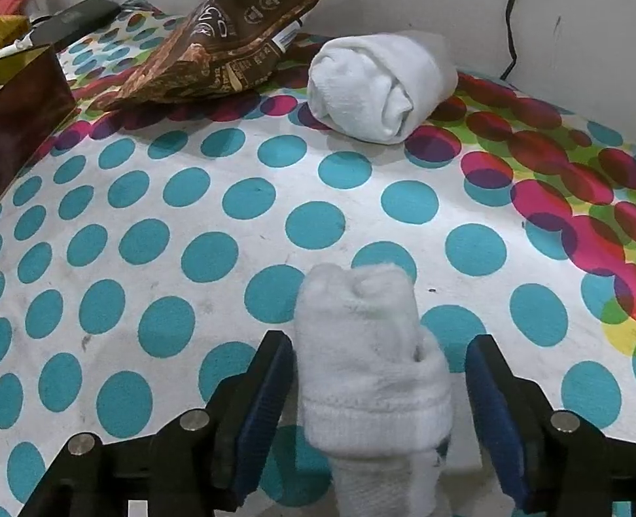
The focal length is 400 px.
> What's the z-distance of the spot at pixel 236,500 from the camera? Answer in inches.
2.6 in or so.
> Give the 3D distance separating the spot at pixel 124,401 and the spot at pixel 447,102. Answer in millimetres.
It comes to 214 mm.
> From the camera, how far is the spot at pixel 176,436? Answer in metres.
0.074 m.
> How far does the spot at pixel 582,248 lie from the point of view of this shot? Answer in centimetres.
About 14.0 cm from the camera.
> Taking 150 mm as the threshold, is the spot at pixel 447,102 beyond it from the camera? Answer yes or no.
Yes.
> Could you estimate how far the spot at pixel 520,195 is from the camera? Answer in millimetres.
Depth: 161 mm.
